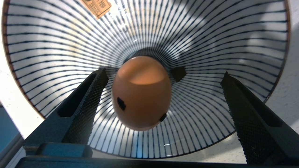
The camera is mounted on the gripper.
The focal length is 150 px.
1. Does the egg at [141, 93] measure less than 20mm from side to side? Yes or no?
no
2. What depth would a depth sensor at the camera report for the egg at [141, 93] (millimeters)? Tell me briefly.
Close to 96mm.
